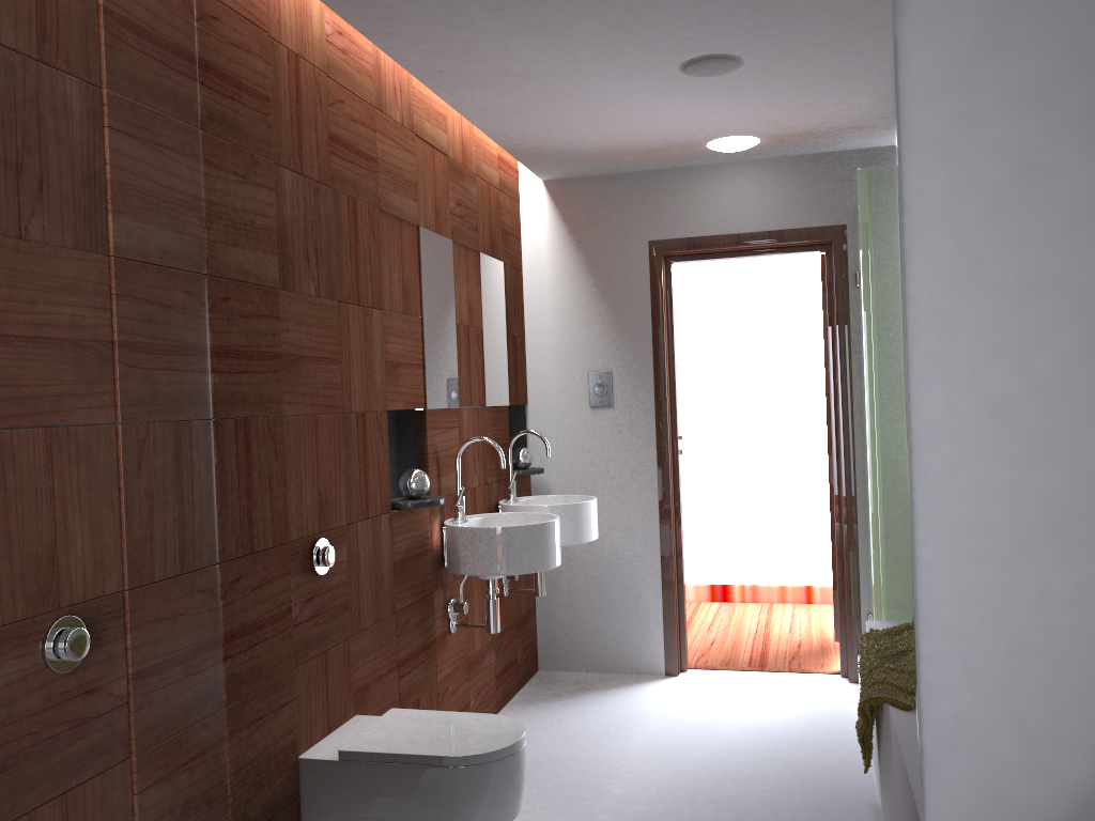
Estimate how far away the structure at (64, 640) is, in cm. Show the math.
Endpoints: (67, 615), (67, 672)
True size ≈ 10.0 cm
Apparent size = 672 − 615 = 57 px
Focal length ≈ 950 px
Distance from the camera = focal length × true size ÷ apparent size = 950 × 10.0 ÷ 57 = 166.7 cm
